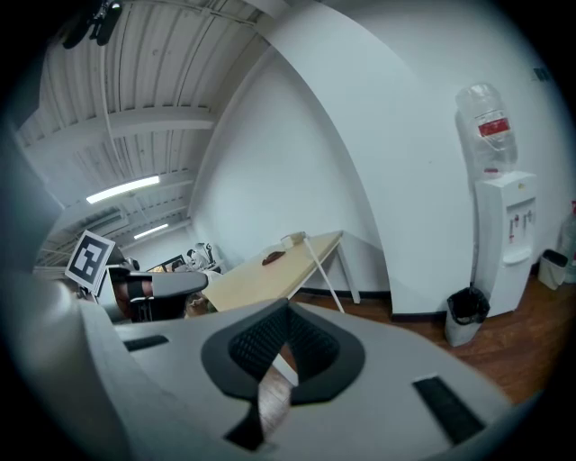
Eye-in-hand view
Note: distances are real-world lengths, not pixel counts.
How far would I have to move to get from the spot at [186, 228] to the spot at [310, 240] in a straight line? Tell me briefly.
Around 5.72 m.

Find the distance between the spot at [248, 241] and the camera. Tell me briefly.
Depth: 2.18 m.

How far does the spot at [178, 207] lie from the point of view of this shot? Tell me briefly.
Around 3.87 m.

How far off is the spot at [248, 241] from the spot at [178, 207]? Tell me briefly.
About 3.64 m, straight-line.

